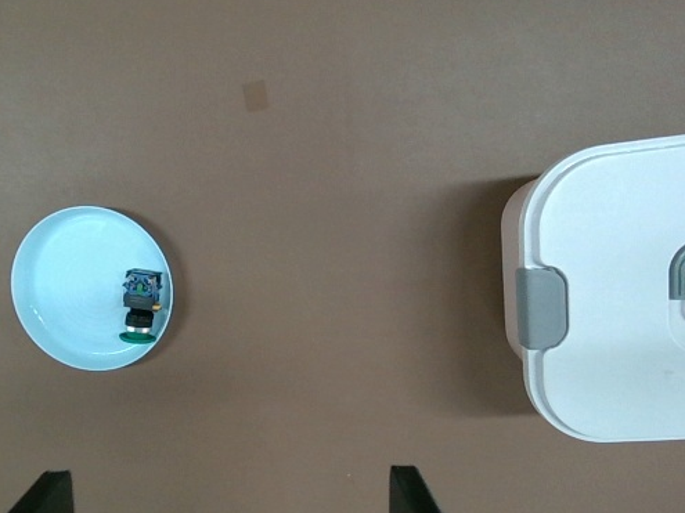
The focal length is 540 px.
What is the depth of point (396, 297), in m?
0.577
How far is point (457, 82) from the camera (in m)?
0.537
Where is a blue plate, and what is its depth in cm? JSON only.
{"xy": [75, 256], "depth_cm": 59.9}
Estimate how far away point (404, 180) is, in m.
0.557
